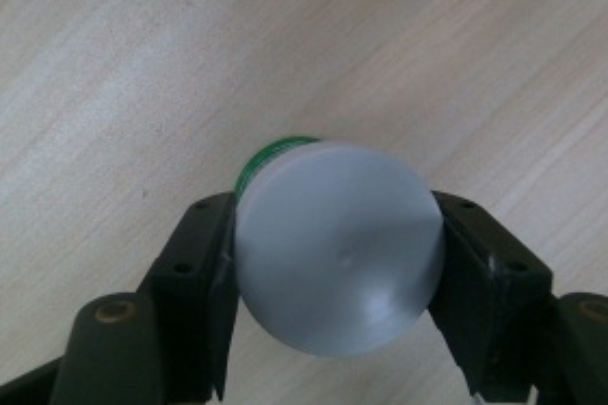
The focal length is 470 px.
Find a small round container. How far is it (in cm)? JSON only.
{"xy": [332, 250], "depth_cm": 8.3}
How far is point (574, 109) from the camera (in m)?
0.15
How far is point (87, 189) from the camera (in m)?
0.13
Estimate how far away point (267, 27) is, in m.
0.13
